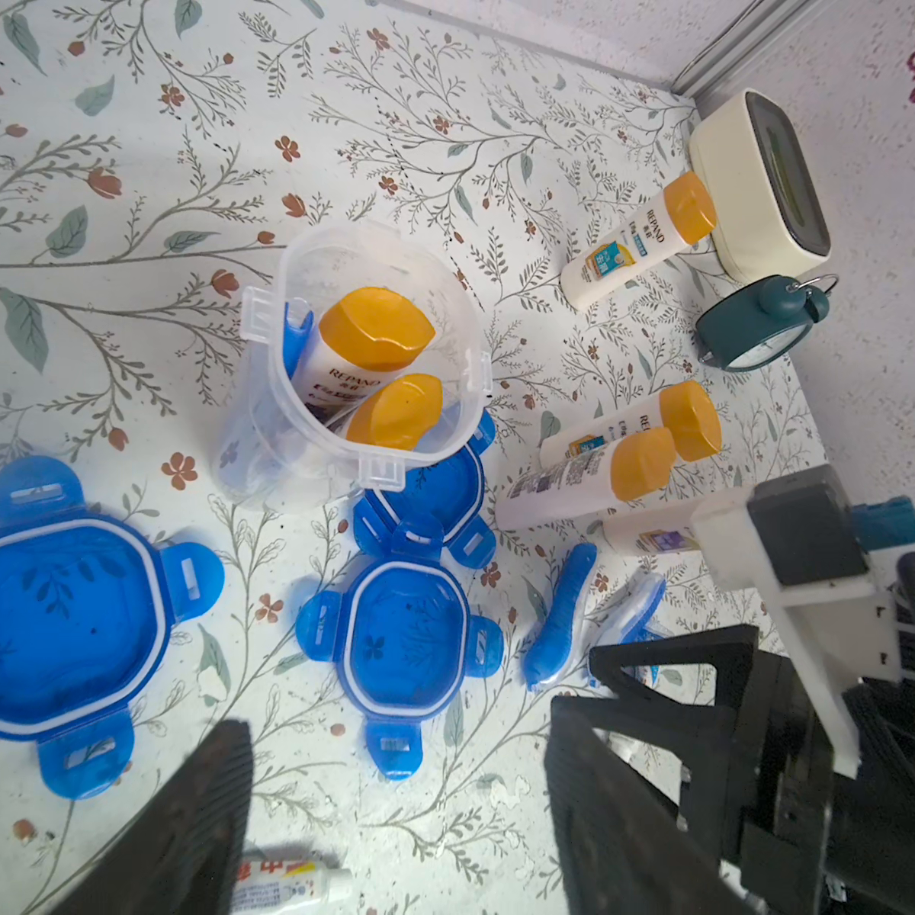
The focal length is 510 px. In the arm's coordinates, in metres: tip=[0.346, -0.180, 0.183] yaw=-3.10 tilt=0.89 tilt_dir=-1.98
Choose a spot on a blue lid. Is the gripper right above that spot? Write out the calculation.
Blue lid: pixel (441, 493)
Where the gripper would land: (237, 671)
Gap right in the image: about 0.111 m
Gap up in the image: about 0.091 m
Image right, in the arm's axes = (cos(yaw), sin(yaw)) = (cos(-3.10), sin(-3.10)) = (-0.999, -0.042)
Image up, in the arm's axes = (-sin(yaw), cos(yaw)) = (0.042, -0.999)
Move = gap right * image right + gap up * image up = 0.111 * (-0.999, -0.042) + 0.091 * (0.042, -0.999) = (-0.107, -0.096) m
Goal = tip + move = (0.346, -0.180) + (-0.107, -0.096) = (0.239, -0.276) m
Length of the move = sqrt((-0.107)^2 + (-0.096)^2) = 0.144 m
Lined up (within 0.02 m)? 0.144 >= 0.02, so no
